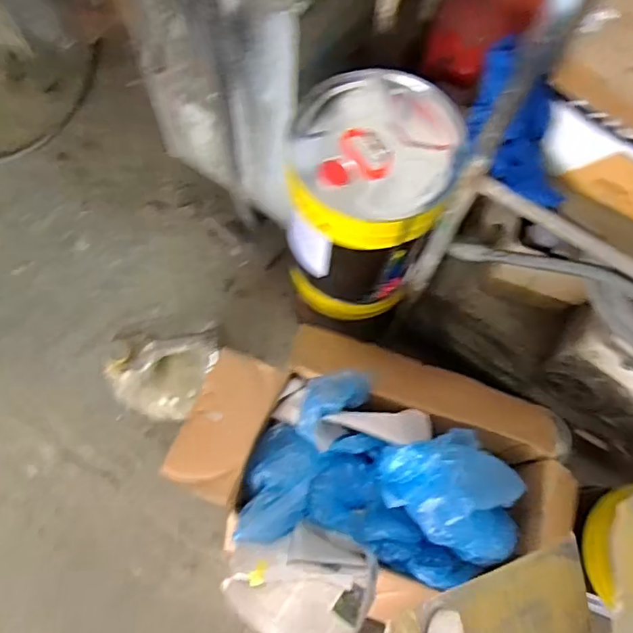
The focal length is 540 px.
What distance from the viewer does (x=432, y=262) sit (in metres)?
0.991

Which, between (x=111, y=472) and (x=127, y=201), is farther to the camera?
(x=127, y=201)

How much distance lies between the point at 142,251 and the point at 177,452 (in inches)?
26.23

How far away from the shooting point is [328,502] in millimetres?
986

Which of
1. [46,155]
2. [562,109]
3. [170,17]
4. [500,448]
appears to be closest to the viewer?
[562,109]

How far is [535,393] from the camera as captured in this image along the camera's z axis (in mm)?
1252

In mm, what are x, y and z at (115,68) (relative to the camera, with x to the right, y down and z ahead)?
(-633, -783, 1706)

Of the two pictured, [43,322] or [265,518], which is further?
[43,322]

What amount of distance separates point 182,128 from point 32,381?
2.473 ft

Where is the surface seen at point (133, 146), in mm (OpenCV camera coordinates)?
(-584, -543, 1725)

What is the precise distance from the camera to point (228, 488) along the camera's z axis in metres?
0.960

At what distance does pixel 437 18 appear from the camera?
111.6cm

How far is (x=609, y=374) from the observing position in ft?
3.466

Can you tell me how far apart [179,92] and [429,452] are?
82.2 centimetres

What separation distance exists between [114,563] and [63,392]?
1.432 ft

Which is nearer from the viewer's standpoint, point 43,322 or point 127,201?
point 43,322

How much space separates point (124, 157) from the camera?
1.673 meters

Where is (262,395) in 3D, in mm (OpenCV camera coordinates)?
(-103, 149, 1020)

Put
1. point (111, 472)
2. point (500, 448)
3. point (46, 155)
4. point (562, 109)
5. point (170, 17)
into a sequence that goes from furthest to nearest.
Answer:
point (46, 155) → point (111, 472) → point (500, 448) → point (170, 17) → point (562, 109)

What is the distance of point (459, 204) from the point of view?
0.849m

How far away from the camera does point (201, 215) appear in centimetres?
151.1

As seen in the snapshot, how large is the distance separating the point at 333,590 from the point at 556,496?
1.443 feet

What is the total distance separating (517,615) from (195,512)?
100.0cm
